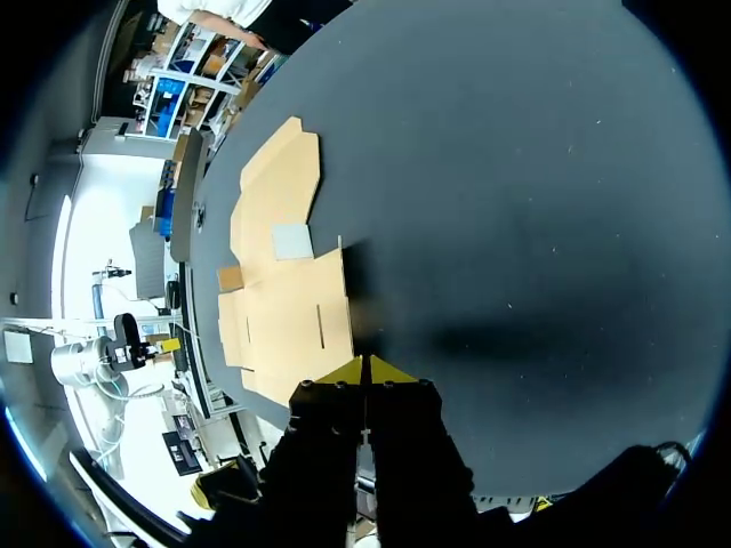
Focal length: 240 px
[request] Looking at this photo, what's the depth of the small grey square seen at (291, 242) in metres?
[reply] 0.225 m
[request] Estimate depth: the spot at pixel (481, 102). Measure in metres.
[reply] 0.130 m
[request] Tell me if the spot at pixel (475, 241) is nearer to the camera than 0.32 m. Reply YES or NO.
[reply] YES
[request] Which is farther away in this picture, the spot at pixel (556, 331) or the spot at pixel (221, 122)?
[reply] the spot at pixel (221, 122)
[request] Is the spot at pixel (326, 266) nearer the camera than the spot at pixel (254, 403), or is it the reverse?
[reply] the spot at pixel (326, 266)
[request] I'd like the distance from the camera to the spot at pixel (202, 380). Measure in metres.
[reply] 1.061 m
